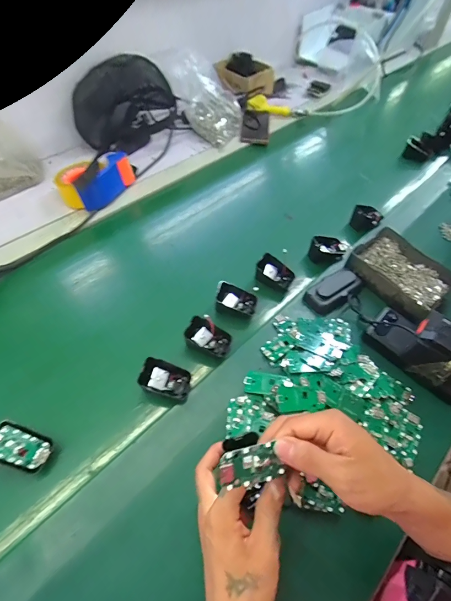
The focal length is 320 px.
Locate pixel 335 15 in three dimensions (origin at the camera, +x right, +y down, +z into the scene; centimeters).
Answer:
(40.8, -105.7, 119.4)

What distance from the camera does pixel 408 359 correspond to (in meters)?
0.478

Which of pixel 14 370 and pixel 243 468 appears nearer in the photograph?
pixel 243 468

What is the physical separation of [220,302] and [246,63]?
887mm

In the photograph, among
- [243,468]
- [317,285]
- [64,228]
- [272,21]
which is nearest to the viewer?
[243,468]

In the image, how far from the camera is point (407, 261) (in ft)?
1.954

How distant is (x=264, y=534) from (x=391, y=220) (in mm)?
879

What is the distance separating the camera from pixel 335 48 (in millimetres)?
1198

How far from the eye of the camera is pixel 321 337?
19.14 inches

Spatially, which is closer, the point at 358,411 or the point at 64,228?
the point at 358,411

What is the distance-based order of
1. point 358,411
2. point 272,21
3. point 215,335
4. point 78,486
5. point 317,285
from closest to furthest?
point 78,486
point 358,411
point 215,335
point 317,285
point 272,21

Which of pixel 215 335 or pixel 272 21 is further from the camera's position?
pixel 272 21

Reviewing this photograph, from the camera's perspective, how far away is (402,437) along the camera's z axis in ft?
1.413

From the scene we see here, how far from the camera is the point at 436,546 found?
0.911 ft

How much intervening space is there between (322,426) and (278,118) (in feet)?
3.218

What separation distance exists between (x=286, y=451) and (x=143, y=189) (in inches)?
25.59

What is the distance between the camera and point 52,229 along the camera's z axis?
0.647 meters

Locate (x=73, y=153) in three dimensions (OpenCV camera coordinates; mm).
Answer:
(-387, -376, 820)

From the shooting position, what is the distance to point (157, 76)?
2.543 feet

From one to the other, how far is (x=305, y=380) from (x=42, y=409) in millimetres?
576

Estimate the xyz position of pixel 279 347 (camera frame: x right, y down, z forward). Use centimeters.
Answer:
(8.2, 7.1, 48.6)

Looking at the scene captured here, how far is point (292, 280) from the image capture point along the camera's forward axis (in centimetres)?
57.3

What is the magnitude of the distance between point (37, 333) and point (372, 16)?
152.7cm
